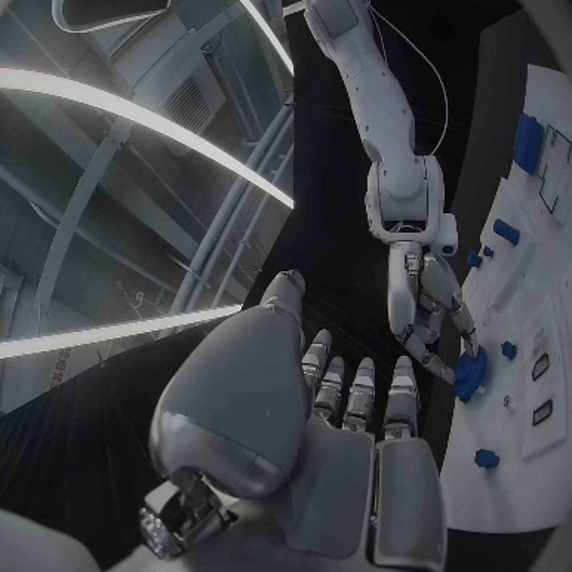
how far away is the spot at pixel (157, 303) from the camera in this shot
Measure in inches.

Approx. 86.9 in.

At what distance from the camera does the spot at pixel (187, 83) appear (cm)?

Approx. 171.2 cm.

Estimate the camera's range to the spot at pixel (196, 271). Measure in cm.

Approx. 209.3 cm.

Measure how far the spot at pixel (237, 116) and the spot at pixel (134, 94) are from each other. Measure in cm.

Approx. 143.5 cm.

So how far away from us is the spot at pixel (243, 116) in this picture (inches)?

Approx. 98.7 in.

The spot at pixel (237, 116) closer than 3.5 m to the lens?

Yep.

